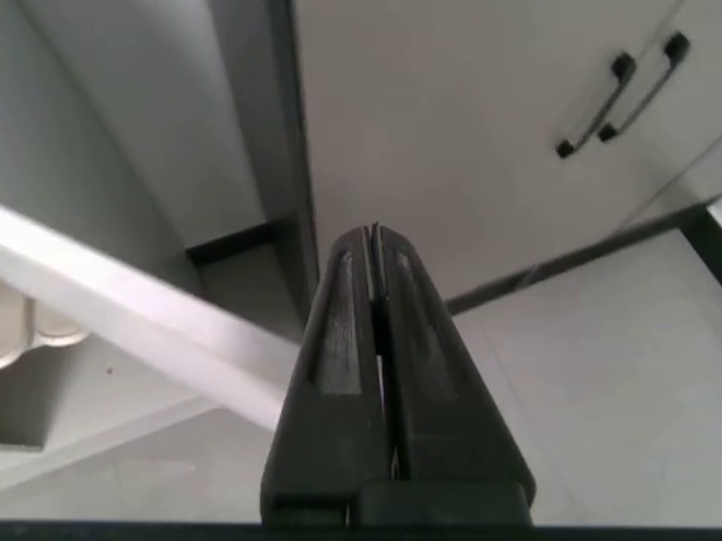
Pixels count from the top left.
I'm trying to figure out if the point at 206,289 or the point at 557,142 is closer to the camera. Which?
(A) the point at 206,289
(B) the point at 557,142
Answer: B
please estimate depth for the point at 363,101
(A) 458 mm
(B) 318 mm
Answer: B
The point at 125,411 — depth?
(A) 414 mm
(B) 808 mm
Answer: B
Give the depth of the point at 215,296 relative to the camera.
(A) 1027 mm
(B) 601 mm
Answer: A
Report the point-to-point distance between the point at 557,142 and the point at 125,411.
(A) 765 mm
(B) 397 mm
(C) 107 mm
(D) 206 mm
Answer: A
